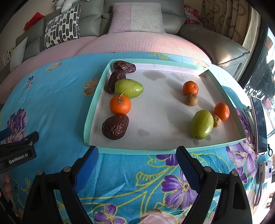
Please give distance of the big dark wrinkled fruit at (115,126) from the shallow teal-rimmed tray at (92,109). -> 56 mm
Please give distance of point (116,60) from the green fruit at (129,88). -> 130 mm
Please give distance of the orange tangerine at (120,105) from point (214,134). -> 183 mm
Please give distance of point (53,62) from point (126,114). -> 479 mm
Please give distance of point (104,145) from point (137,174). -> 65 mm
Assess if point (137,174) is at a larger distance from the camera than the green fruit at (129,88). -> no
